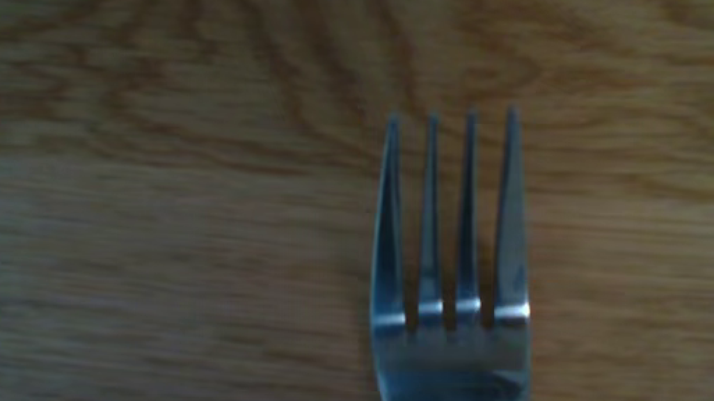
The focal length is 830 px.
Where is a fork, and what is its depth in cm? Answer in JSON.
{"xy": [453, 384], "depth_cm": 14.8}
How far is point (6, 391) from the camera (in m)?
0.16
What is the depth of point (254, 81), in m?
0.16
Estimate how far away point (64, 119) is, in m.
0.16
